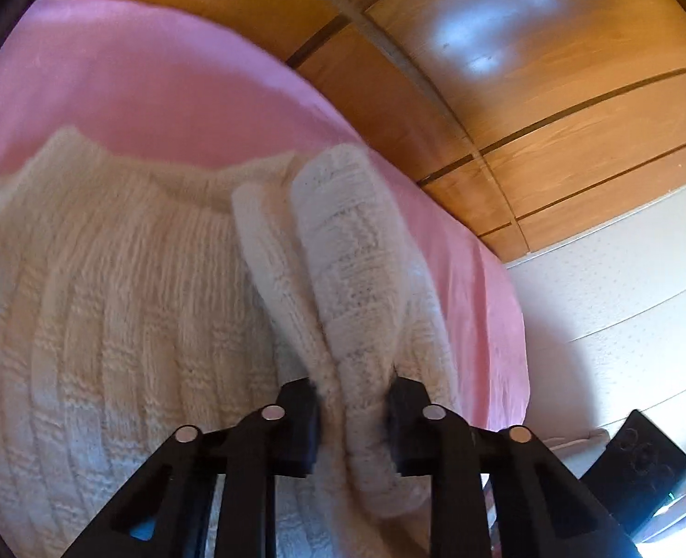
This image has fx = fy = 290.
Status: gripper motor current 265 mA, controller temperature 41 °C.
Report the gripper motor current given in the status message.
The gripper motor current is 265 mA.
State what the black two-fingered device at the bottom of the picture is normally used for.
Gripping and holding objects
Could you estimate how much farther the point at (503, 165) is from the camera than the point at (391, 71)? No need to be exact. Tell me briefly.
Roughly 210 mm farther from the camera.
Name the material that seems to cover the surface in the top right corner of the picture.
Shiny brown wood panelling
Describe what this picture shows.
A black two-fingered gripper pinches a fold of cream ribbed knit fabric lying on a pink surface, with brown wood panels and a pale wall behind.
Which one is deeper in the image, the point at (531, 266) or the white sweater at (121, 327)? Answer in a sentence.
The point at (531, 266) sits farther back.
